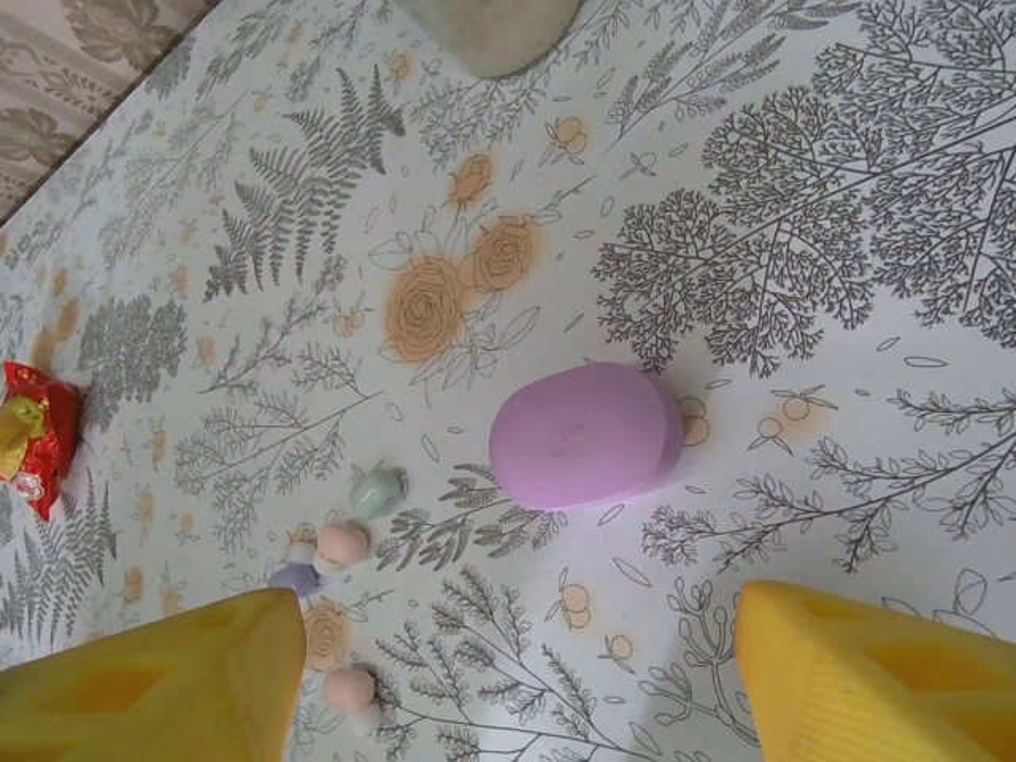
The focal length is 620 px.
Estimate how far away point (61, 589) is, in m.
0.38
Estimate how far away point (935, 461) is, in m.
0.15
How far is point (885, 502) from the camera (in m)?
0.16
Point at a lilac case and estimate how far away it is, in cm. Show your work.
Location: (580, 434)
Opposite edges: (578, 367), (592, 503)
Span in the image = sqrt((592 - 578)**2 + (503 - 367)**2) = 137 px
Actual span ~ 4.0 cm
Distance from the camera = focal length * actual span / span in the image = 620 * 4.0 / 137 = 18.1 cm
